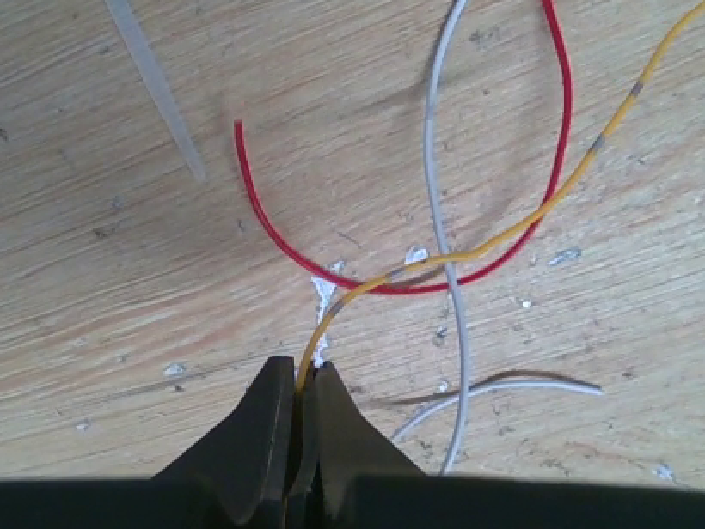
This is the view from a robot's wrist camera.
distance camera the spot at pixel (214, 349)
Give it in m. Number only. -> 0.188
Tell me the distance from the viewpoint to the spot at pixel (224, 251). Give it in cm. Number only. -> 17.7
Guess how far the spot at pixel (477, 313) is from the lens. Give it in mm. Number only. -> 188
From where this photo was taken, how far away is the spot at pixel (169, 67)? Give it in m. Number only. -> 0.159
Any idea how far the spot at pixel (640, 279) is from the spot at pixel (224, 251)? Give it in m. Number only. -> 0.112
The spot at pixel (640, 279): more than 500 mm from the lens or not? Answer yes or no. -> No.
